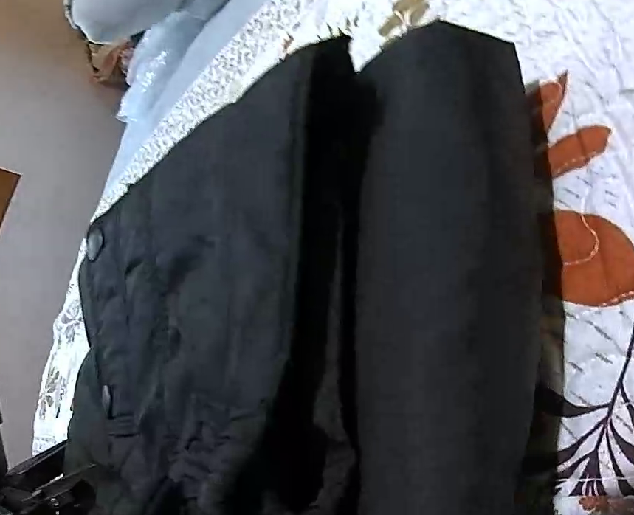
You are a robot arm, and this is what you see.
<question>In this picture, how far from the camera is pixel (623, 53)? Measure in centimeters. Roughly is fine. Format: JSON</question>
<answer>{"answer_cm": 12}</answer>
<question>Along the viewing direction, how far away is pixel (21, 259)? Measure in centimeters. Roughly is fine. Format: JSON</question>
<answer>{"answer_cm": 154}</answer>
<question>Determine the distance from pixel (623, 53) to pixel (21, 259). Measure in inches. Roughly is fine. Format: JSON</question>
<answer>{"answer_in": 75}</answer>
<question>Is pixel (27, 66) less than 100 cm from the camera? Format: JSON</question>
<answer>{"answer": false}</answer>
